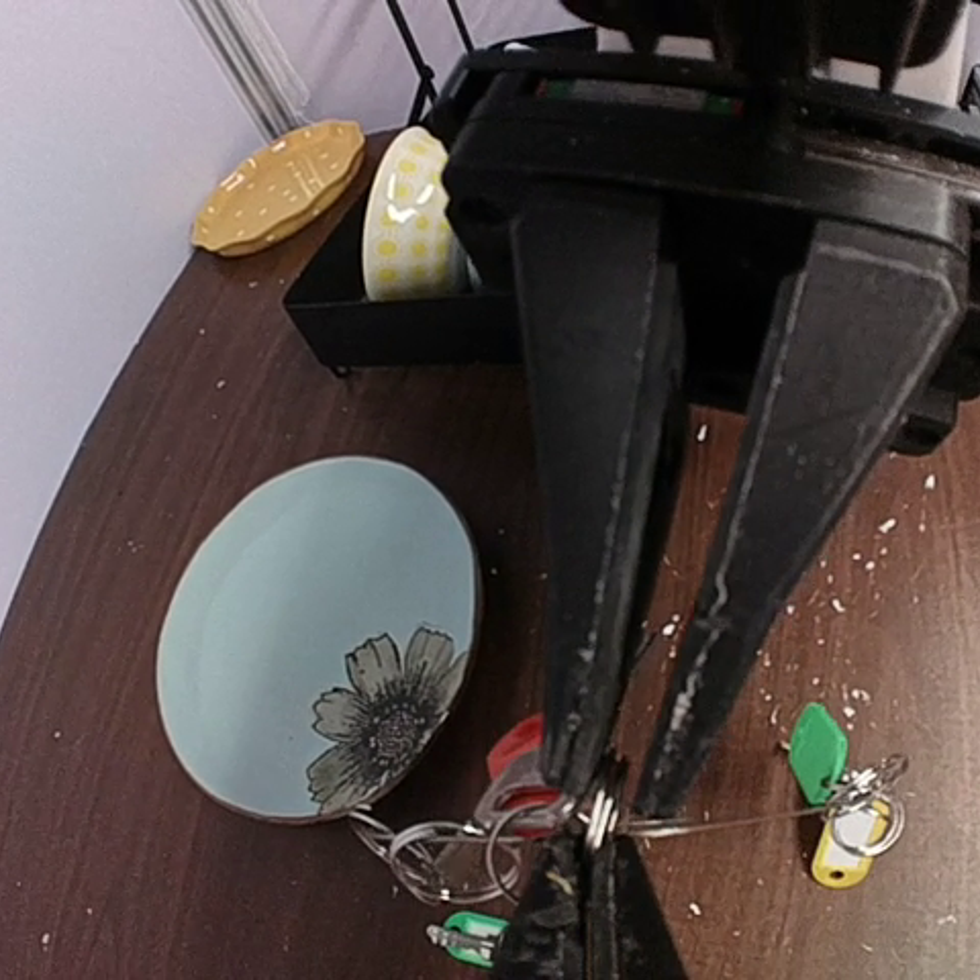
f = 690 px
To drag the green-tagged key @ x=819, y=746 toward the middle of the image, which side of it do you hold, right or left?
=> Left.
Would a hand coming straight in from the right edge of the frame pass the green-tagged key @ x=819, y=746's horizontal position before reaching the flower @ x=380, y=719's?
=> Yes.
